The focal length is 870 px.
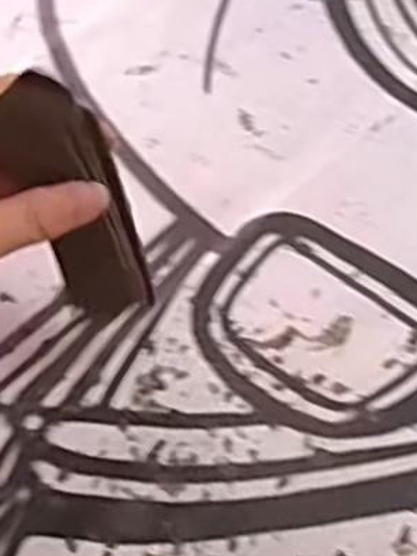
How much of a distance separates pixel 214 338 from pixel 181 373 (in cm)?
2.1

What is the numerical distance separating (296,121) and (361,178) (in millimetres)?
57

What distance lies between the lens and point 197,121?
1.557ft

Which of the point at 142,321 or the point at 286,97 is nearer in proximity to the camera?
the point at 142,321

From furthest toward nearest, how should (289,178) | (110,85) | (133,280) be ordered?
(110,85)
(289,178)
(133,280)

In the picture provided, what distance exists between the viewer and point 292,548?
327mm

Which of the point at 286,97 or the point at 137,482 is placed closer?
the point at 137,482

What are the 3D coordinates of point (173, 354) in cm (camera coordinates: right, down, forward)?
(-1.5, 3.3, 38.5)

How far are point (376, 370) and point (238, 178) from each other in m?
0.132

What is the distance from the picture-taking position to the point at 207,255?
414 millimetres

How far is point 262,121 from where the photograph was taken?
1.531 feet

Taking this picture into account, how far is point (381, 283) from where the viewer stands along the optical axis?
0.391 m

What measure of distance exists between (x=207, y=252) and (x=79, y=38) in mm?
189

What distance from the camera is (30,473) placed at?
0.363 m

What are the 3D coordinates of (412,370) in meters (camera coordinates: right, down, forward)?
(0.085, 0.039, 0.362)

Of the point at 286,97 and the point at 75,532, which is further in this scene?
the point at 286,97

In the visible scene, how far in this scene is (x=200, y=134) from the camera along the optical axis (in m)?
0.466

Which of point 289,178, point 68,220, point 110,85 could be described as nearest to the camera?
point 68,220

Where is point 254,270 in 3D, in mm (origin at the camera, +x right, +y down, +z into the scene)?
(21, -3, 405)

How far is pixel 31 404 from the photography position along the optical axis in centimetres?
38.1

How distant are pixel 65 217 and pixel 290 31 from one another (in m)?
0.234

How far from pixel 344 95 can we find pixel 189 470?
22.6cm

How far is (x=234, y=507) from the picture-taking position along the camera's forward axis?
34.1 cm
